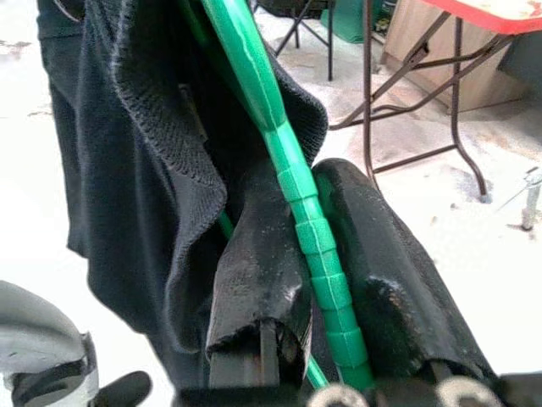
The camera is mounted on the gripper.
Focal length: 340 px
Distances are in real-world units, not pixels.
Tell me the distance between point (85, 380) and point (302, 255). ~48.1 cm
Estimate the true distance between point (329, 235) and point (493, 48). ~118.0 cm
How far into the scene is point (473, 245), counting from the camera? ~102.0 cm
